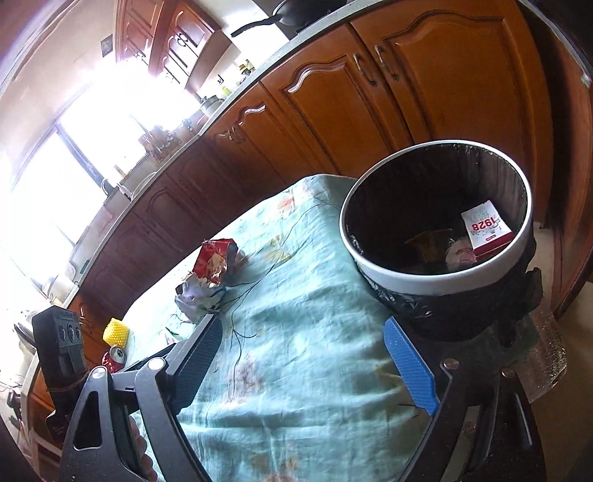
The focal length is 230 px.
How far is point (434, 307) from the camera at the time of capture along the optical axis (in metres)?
0.137

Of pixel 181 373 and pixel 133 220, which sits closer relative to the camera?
pixel 181 373

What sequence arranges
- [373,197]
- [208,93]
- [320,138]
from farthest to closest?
[208,93] → [320,138] → [373,197]

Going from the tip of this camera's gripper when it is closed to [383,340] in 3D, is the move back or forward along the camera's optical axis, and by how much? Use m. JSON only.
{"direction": "forward", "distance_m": 0.021}

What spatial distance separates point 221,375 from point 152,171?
185.4 centimetres

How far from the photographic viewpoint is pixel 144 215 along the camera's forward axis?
1.234 meters

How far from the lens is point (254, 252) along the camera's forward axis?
32.7cm

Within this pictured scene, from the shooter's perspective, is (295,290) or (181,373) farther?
(295,290)

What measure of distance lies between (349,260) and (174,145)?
185.9 cm

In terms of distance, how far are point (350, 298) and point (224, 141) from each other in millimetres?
1332

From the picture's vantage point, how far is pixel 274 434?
135 mm

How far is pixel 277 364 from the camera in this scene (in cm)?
18.0

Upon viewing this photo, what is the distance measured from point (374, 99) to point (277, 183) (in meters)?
0.842

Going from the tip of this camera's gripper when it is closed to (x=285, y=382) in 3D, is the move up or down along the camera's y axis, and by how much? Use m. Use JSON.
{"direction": "down", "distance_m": 0.068}

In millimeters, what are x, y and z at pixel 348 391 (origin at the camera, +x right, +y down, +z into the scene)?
(32, 93, 131)

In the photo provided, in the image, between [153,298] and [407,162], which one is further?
[153,298]

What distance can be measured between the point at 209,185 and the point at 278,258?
1399 millimetres

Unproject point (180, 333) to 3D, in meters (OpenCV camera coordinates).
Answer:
(-0.192, 0.128, 0.311)

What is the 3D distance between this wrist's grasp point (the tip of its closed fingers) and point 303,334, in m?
0.066

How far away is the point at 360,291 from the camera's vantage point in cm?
18.6

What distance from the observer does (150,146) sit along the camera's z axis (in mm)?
1375

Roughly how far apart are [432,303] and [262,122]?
996 mm

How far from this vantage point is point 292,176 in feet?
3.711

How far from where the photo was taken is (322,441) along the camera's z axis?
0.372 feet

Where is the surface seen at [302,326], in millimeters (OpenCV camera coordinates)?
(2, 64, 193)

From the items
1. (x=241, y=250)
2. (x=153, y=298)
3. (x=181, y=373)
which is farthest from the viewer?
(x=153, y=298)

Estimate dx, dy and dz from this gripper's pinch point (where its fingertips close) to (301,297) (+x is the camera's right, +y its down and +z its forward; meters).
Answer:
(-0.001, 0.005, 0.084)
